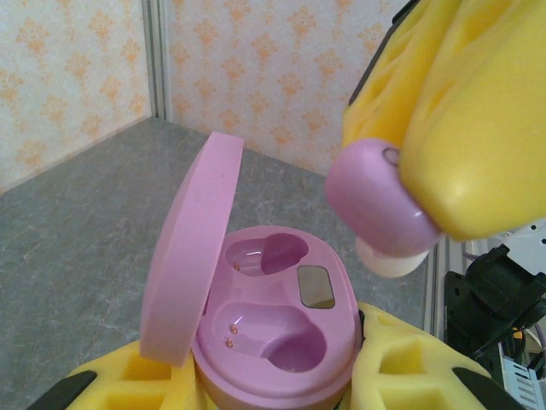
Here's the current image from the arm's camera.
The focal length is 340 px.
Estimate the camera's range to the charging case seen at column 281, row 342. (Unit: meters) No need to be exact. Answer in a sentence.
Relative to the camera, the charging case seen at column 281, row 342 sits at a depth of 0.08 meters.
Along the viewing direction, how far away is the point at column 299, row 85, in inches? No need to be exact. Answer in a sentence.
The point at column 299, row 85 sits 28 inches from the camera.
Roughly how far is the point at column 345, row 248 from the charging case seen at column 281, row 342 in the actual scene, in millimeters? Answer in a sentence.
As the crow flies, the point at column 345, row 248 to the charging case seen at column 281, row 342 is 524 millimeters.
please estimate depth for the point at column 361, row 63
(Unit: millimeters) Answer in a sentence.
The point at column 361, row 63 is at a depth of 648 millimeters.
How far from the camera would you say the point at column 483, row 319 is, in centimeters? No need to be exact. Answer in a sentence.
In camera coordinates, the point at column 483, row 319 has a depth of 44 centimeters.
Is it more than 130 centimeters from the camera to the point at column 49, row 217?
no
